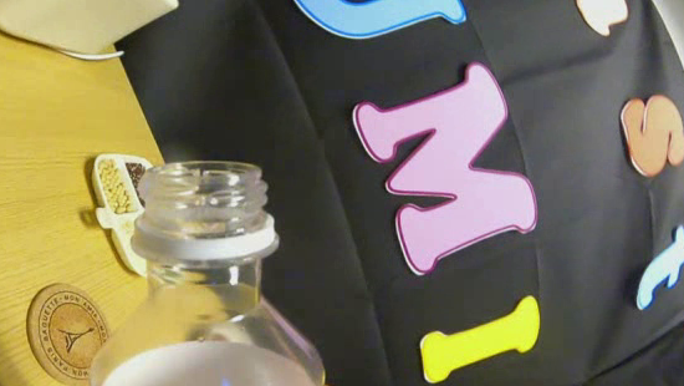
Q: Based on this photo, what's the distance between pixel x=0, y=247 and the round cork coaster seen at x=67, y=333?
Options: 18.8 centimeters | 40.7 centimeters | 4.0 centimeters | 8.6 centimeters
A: 8.6 centimeters
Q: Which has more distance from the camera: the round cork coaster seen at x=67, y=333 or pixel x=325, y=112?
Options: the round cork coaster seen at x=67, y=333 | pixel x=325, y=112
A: pixel x=325, y=112
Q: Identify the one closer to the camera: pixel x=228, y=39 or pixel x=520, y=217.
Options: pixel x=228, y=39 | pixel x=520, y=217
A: pixel x=228, y=39
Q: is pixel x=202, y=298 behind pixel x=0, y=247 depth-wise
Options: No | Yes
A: No
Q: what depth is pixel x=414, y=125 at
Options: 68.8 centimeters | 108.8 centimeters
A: 68.8 centimeters
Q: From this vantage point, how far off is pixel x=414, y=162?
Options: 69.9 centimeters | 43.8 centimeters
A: 69.9 centimeters
